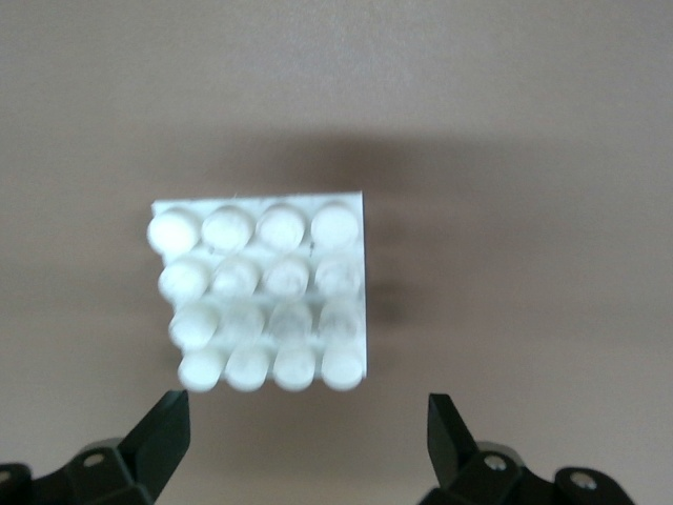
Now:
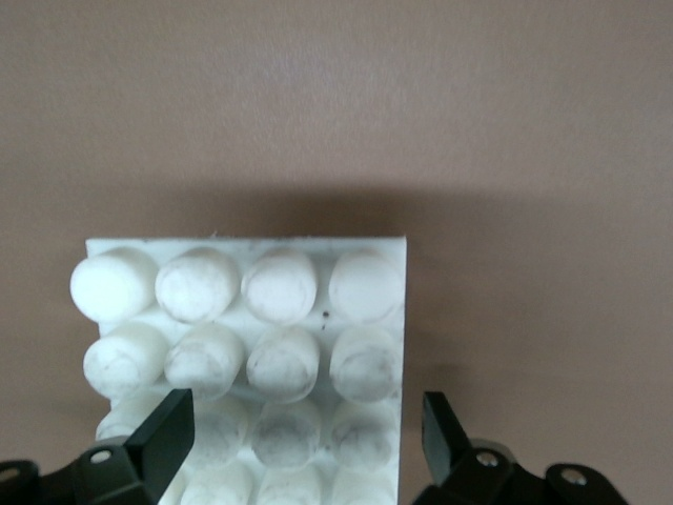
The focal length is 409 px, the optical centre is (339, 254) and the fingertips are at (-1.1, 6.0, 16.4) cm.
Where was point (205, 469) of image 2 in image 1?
[239, 348]
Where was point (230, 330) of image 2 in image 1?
[250, 258]
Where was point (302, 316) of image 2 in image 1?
[295, 246]
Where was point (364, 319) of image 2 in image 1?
[334, 247]
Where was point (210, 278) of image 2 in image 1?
[235, 225]
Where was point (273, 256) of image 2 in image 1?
[275, 208]
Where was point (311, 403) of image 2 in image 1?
[305, 304]
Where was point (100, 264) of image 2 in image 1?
[166, 218]
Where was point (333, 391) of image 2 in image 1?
[319, 295]
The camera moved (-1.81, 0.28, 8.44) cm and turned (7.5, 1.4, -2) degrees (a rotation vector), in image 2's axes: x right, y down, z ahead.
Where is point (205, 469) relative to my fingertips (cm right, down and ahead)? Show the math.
In image 1: (239, 348)
Lens distortion: small
Without the rotation = (239, 348) rotated by (-7.5, -1.4, 2) degrees = (220, 403)
Disparity in y = 403 - 469 = -66 px
Pixels from centre = 403 - 254 = 149 px
Depth = (focal length × move down - pixels from centre × move ahead) / disparity = (409 × 0.28 - 149 × 8.44) / (-66) = (114.52 - 1257.56) / (-66) = -1143.04 / (-66) = 17.3 cm
Right of the camera = (x - centre x) × depth / focal length = (205 - 339) × 17.3 / 409 = -5.7 cm
Down from the camera = (y - centre y) × depth / focal length = (469 - 254) × 17.3 / 409 = 9.1 cm
Offset = (right, down, depth) - fingertips = (-5.7, 9.1, 17.3) - (-1.1, 6.0, 16.4) = (-4.6, 3.1, 0.9) cm
Would closing now pinch that exact spot? no
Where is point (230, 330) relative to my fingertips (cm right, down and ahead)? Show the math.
In image 1: (250, 258)
Lens distortion: small
Without the rotation = (250, 258) rotated by (-7.5, -1.4, 2) degrees = (238, 309)
Disparity in y = 309 - 330 = -21 px
Pixels from centre = 309 - 254 = 55 px
Depth = (focal length × move down - pixels from centre × move ahead) / disparity = (409 × 0.28 - 55 × 8.44) / (-21) = (114.52 - 464.2) / (-21) = -349.68 / (-21) = 16.7 cm
Right of the camera = (x - centre x) × depth / focal length = (230 - 339) × 16.7 / 409 = -4.5 cm
Down from the camera = (y - centre y) × depth / focal length = (330 - 254) × 16.7 / 409 = 3.1 cm
Offset = (right, down, depth) - fingertips = (-4.5, 3.1, 16.7) - (-1.1, 6.0, 16.4) = (-3.4, -2.9, 0.3) cm
Would closing now pinch that exact spot? no
